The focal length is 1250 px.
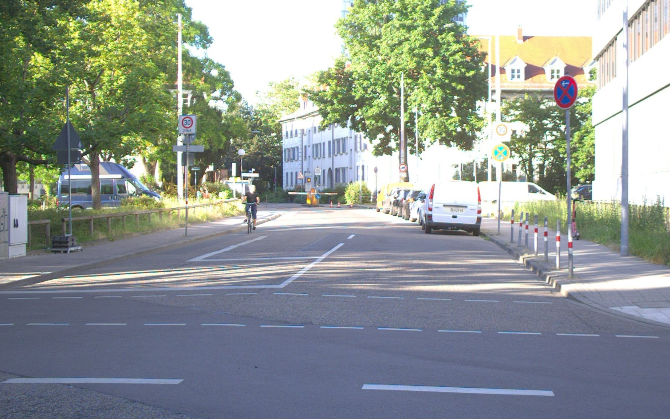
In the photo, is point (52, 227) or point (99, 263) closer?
point (99, 263)

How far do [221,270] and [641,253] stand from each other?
972 centimetres

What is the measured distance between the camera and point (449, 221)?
41.4 meters

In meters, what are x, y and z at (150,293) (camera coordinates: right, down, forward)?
(-2.85, 1.28, 19.27)

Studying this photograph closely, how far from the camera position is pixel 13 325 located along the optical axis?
14718mm

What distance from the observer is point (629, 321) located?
51.9ft

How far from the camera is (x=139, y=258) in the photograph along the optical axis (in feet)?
97.1

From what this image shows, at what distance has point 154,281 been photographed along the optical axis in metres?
22.0

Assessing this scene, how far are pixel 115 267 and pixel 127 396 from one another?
58.7ft

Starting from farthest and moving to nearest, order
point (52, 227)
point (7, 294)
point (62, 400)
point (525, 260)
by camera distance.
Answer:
point (52, 227) > point (525, 260) > point (7, 294) > point (62, 400)

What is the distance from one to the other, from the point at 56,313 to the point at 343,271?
8039mm

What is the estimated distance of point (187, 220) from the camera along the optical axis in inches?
1818

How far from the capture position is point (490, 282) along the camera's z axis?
21573 mm

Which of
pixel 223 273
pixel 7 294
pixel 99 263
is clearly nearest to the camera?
pixel 7 294

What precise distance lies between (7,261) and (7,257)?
8 cm

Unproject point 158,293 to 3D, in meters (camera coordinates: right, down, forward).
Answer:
(-2.72, 1.28, 19.22)

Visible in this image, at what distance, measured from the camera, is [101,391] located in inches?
377

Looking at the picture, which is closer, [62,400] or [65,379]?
[62,400]

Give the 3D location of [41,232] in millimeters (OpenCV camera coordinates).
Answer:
(-7051, 549, 29961)

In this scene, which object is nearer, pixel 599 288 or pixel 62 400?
pixel 62 400

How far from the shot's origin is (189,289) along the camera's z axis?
65.3 feet

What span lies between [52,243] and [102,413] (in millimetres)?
24787

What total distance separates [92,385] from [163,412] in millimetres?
1424
